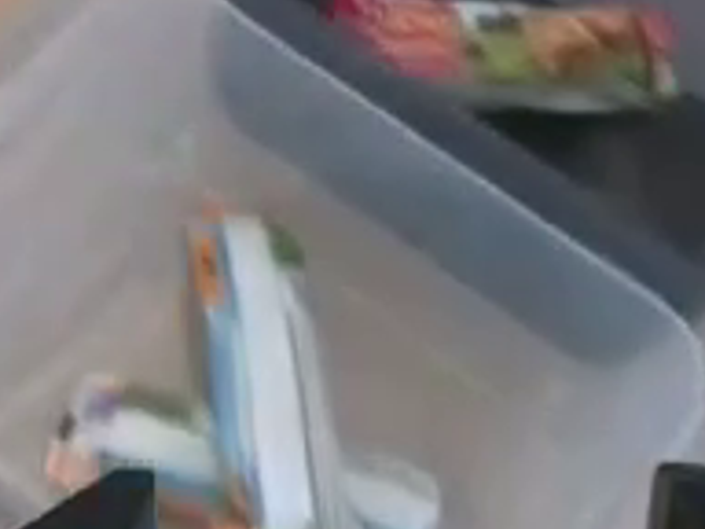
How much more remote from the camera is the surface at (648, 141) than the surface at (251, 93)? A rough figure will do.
~61 millimetres
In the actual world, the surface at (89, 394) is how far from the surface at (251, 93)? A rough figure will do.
~111 millimetres
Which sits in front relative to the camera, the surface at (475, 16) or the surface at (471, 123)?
the surface at (471, 123)
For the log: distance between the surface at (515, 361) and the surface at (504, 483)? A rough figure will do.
~43 millimetres
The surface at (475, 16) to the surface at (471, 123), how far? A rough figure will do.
~77 millimetres
